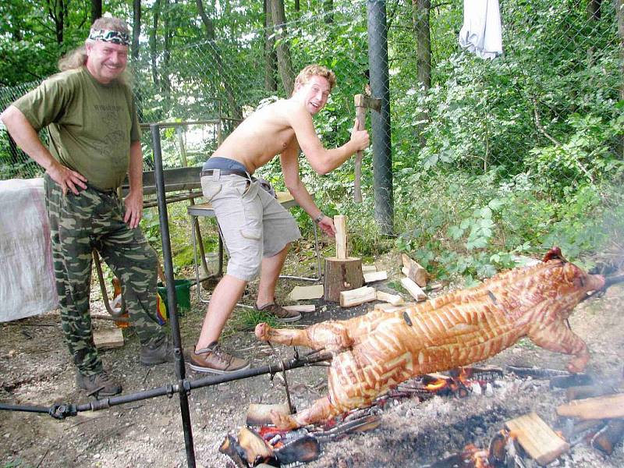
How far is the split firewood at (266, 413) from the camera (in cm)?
226.0
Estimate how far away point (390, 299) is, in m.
4.238
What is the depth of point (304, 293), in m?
4.625
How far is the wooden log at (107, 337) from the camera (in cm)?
374.2
